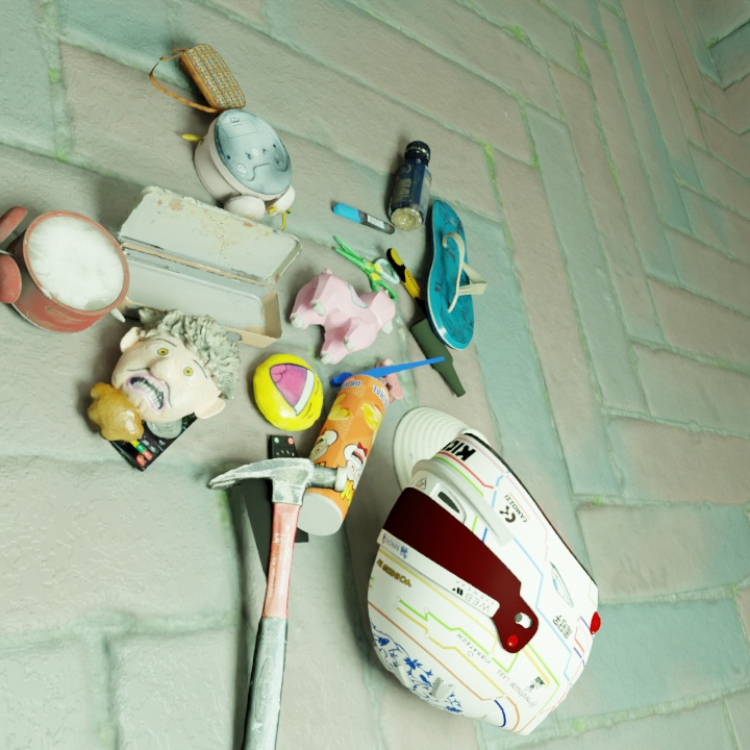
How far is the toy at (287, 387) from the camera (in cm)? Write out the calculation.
Edge pixels: (287, 353), (287, 431)
Physical size across the line of sight ≈ 9.0 cm
Size in the image = 431 − 353 = 78 px
Focal length ≈ 960 px
Distance = focal length × physical size ÷ size in the image = 960 × 9.0 ÷ 78 = 110.8 cm
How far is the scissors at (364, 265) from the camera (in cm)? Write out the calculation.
Edge pixels: (332, 247), (394, 289)
Physical size across the line of sight ≈ 10.4 cm
Size in the image = √((394 − 332)² + (289 − 247)²) = 75 px
Distance = focal length × physical size ÷ size in the image = 960 × 10.4 ÷ 75 = 133.1 cm
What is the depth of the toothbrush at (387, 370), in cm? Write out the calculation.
Edge pixels: (330, 380), (444, 360)
Physical size across the line of sight ≈ 15.1 cm
Size in the image = √((444 − 330)² + (380 − 360)²) = 116 px
Distance = focal length × physical size ÷ size in the image = 960 × 15.1 ÷ 116 = 125.0 cm
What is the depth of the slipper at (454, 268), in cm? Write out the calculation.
Edge pixels: (457, 214), (450, 347)
Physical size across the line of sight ≈ 19.9 cm
Size in the image = √((457 − 450)² + (347 − 214)²) = 133 px
Distance = focal length × physical size ÷ size in the image = 960 × 19.9 ÷ 133 = 143.6 cm
